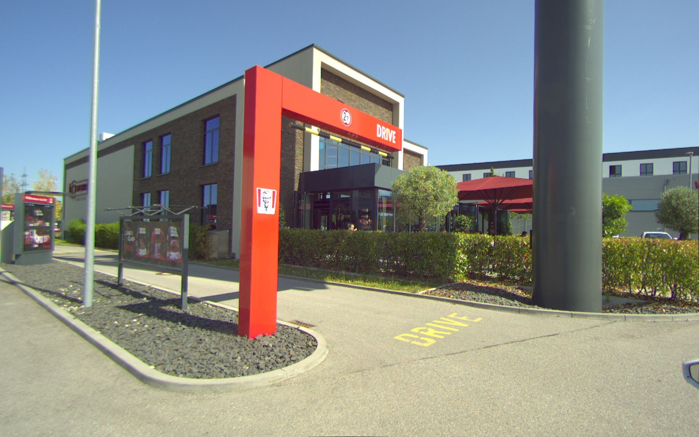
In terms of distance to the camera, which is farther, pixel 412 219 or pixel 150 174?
pixel 150 174

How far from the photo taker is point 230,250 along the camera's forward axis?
14369mm

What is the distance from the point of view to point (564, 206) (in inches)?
269

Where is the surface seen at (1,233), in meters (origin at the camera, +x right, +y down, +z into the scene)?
(-11.61, 0.41, 11.87)

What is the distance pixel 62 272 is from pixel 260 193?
825 cm

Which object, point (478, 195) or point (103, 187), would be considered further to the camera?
point (103, 187)

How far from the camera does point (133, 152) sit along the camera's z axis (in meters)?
21.5

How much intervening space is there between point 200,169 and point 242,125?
1290cm

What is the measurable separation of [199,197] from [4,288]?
939 centimetres

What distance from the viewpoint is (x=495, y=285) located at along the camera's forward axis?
27.7 feet

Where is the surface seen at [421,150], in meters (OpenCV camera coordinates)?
(4.88, -4.75, 25.24)

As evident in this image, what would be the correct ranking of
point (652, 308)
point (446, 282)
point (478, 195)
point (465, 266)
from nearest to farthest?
1. point (652, 308)
2. point (446, 282)
3. point (465, 266)
4. point (478, 195)

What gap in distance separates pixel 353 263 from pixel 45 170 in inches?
2649

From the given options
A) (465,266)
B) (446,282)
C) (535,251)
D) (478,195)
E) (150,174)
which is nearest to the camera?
(535,251)

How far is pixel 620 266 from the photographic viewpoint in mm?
8613

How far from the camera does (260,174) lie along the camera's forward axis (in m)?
4.47

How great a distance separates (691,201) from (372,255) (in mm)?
10952

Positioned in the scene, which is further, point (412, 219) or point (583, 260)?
point (412, 219)

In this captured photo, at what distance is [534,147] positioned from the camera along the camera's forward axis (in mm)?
7289

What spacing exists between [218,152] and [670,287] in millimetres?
14932

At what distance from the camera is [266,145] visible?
4494 millimetres

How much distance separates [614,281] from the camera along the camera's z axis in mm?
8376

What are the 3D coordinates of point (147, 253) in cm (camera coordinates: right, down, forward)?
(-408, 62, 715)
